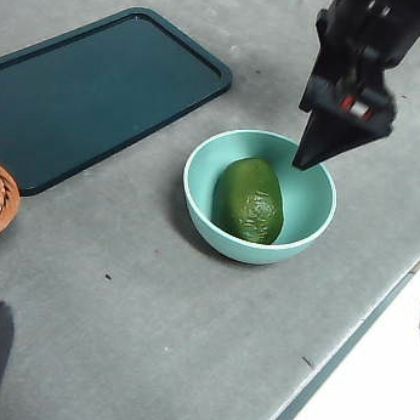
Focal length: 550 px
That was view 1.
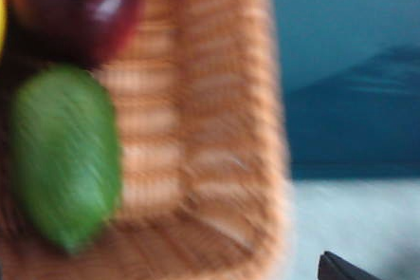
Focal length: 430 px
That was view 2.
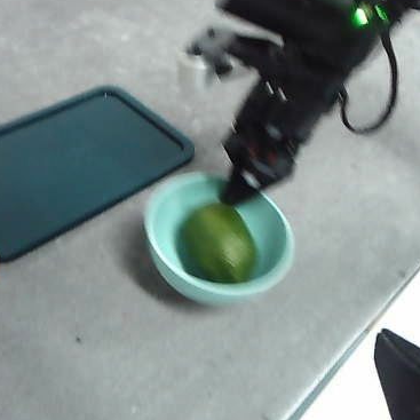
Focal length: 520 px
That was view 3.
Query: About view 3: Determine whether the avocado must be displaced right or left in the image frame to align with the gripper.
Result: Left.
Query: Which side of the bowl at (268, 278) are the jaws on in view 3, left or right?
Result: Left.
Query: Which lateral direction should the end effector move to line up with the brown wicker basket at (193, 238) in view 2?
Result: Right.
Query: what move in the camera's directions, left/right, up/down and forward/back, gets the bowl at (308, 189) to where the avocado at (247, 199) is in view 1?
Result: Left: 5.4 centimeters, down: 0.7 centimeters and back: 3.0 centimeters.
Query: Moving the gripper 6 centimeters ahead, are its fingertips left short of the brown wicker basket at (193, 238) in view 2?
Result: Yep.
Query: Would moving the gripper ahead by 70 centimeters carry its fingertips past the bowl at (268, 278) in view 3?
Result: Yep.
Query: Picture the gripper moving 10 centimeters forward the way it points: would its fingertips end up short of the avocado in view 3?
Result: Yep.
